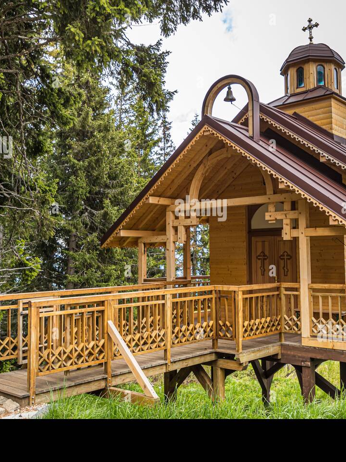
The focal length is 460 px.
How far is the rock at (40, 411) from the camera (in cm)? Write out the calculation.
Edges: (47, 404), (37, 418)
Real span ~ 21.5 cm
Apparent span = sqrt((47 - 37)**2 + (418 - 404)**2) = 17 px
Distance = focal length * real span / apparent span = 460 * 21.5 / 17 = 581.8 cm
